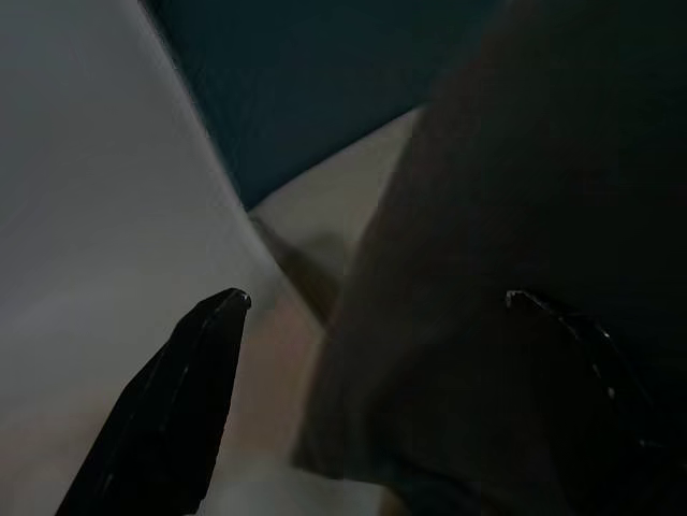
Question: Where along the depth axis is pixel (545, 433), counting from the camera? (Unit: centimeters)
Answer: 9.2 cm.

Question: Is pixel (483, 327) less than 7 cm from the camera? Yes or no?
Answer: No.

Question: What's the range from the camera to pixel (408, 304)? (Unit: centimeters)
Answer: 13.7 cm.

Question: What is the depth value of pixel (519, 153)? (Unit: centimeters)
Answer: 10.6 cm.

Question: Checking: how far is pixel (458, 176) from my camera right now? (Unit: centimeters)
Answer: 11.9 cm.

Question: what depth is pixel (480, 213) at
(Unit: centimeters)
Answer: 11.4 cm.

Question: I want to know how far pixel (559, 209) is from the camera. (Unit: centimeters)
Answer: 9.9 cm.

